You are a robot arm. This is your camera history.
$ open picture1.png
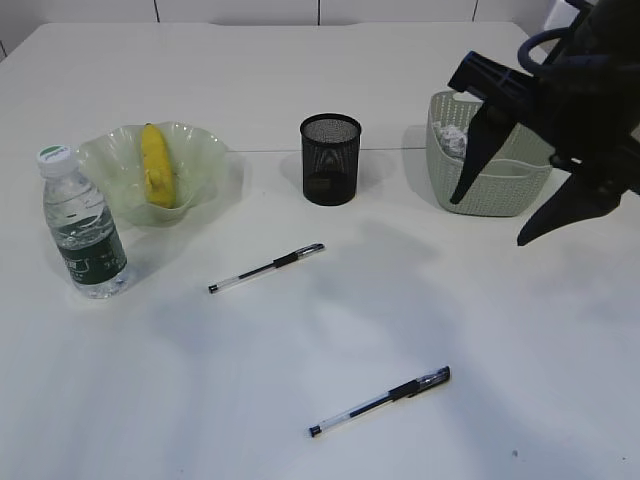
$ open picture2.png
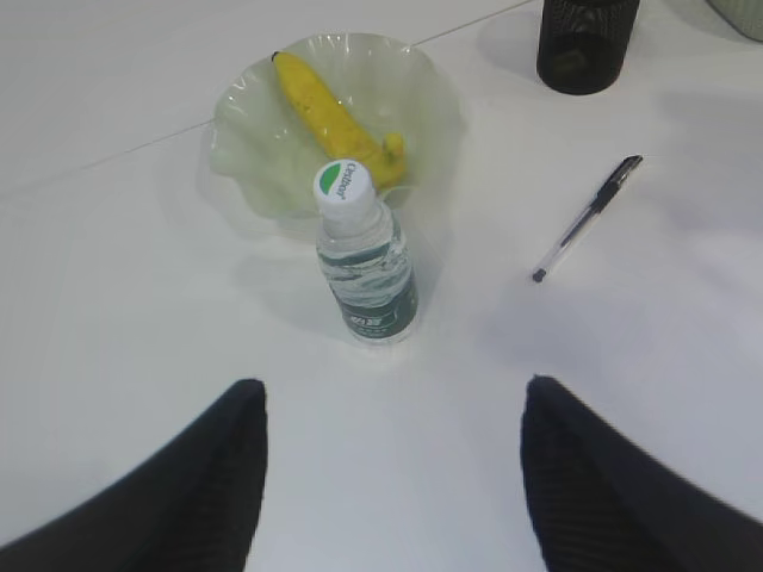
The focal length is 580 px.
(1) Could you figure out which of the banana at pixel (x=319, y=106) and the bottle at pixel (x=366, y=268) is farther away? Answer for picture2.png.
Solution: banana
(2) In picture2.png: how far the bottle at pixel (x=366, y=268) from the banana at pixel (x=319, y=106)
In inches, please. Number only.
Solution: 9.2
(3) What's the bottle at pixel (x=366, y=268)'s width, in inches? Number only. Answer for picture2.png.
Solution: 2.3
